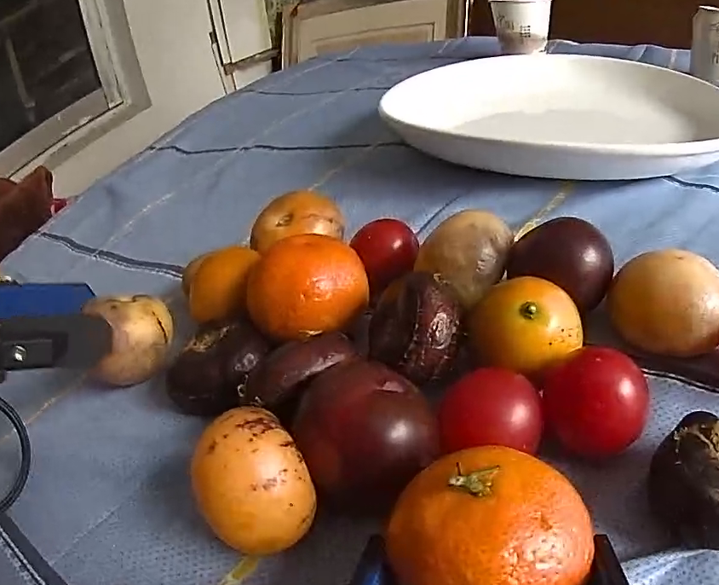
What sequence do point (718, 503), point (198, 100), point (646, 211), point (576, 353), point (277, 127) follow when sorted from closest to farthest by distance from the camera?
1. point (718, 503)
2. point (576, 353)
3. point (646, 211)
4. point (277, 127)
5. point (198, 100)

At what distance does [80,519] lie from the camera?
15.5 centimetres

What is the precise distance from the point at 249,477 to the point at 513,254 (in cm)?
12.2

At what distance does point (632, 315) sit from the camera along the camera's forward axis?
0.161 m

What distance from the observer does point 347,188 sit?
0.329 m

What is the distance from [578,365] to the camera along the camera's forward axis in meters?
0.133

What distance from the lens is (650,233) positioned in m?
0.227

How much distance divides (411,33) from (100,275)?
52.70 inches

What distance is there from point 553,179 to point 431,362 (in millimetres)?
177

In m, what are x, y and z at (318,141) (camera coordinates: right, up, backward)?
(-0.039, 0.128, -0.434)

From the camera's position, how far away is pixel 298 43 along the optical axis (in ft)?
5.338

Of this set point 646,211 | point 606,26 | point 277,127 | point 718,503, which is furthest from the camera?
point 606,26

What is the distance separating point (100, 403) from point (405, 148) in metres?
0.256

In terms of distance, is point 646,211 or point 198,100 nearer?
point 646,211

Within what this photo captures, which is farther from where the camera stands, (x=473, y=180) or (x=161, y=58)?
(x=161, y=58)

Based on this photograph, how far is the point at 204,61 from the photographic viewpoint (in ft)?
5.004

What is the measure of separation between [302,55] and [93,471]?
169.6 cm

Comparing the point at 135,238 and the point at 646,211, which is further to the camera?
the point at 135,238

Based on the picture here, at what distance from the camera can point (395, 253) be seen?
21.5cm

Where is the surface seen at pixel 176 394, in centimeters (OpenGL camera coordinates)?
(-7.0, -3.4, -18.8)

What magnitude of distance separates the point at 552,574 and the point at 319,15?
5.838 feet

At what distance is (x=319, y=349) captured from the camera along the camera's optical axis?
0.523ft

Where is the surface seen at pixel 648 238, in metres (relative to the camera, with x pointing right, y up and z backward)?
(0.135, 0.031, -0.224)
